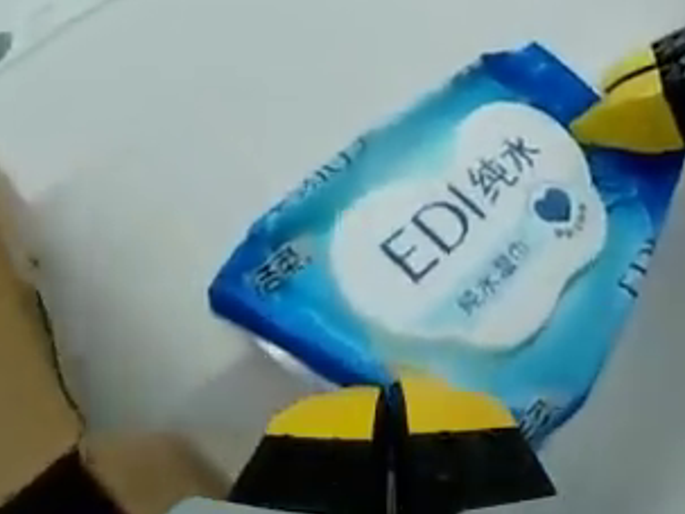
The spot at pixel x=21, y=105 sits 23 cm from the camera.
Between the spot at pixel x=209, y=465 and the white worktop near x=240, y=16, the lens is nearest to the spot at pixel x=209, y=465.
Looking through the camera, the spot at pixel x=98, y=96 is about 24 cm away.
In this image, the depth of the spot at pixel x=573, y=322 is roughly 15 cm.
From the viewpoint, the spot at pixel x=123, y=195 is farther than the spot at pixel x=534, y=170 by approximately 5 cm.
The spot at pixel x=295, y=324 is at a depth of 14 cm.
The direct distance between the spot at pixel x=534, y=170 and the spot at pixel x=21, y=105 works out to 28 cm.
